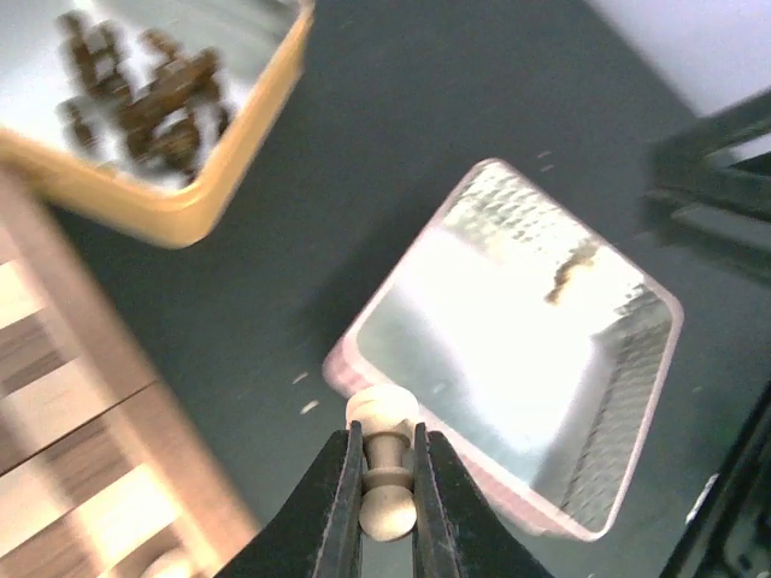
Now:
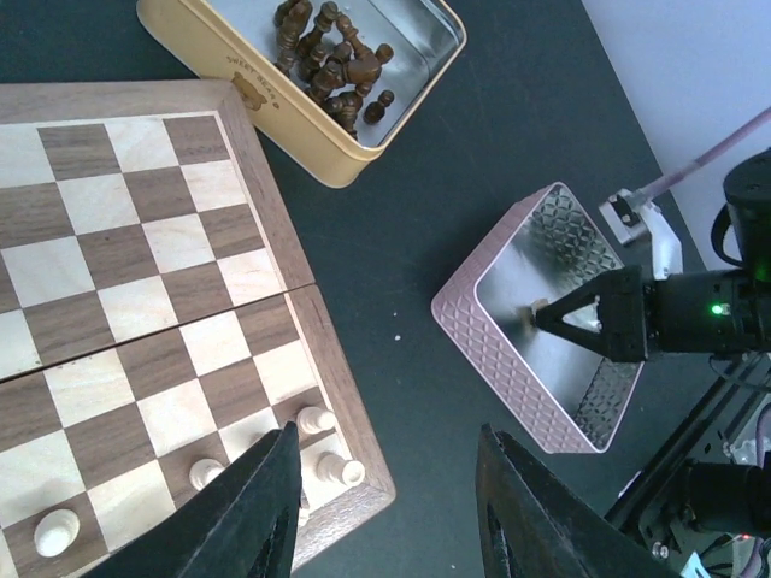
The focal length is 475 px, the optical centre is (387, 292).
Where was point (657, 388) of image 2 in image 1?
[712, 355]
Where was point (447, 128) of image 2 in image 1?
[337, 118]
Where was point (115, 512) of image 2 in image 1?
out of view
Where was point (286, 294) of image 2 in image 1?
[115, 409]
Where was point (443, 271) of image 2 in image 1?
[361, 300]
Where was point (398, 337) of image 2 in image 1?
[309, 407]
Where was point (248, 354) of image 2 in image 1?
[65, 509]
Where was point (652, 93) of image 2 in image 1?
out of view
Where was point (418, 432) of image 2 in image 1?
hidden
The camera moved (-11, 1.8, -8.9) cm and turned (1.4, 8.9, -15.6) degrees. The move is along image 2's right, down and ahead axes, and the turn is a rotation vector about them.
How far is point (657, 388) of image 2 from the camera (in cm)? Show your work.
In image 1: (712, 355)
Lens distortion: small
Corrected for the turn = (712, 355) rotated by (-1.4, -8.9, 15.6) degrees = (588, 430)
Parallax in x = 588 - 657 = -69 px
Pixels from centre = 588 - 387 = 201 px
Depth = (focal length * move right - pixels from centre * move ahead) / parallax = (475 * (-11) - 201 * (-8.9)) / (-69) = (-5225 - (-1788.9)) / (-69) = -3436.1 / (-69) = 49.8 cm
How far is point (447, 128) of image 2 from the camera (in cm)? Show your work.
In image 1: (337, 118)
Lens distortion: small
Corrected for the turn = (337, 118) rotated by (-1.4, -8.9, 15.6) degrees = (311, 110)
Parallax in x = 311 - 447 = -136 px
Pixels from centre = 311 - 387 = -76 px
Depth = (focal length * move right - pixels from centre * move ahead) / parallax = (475 * (-11) - (-76) * (-8.9)) / (-136) = (-5225 - 676.4) / (-136) = -5901.4 / (-136) = 43.4 cm
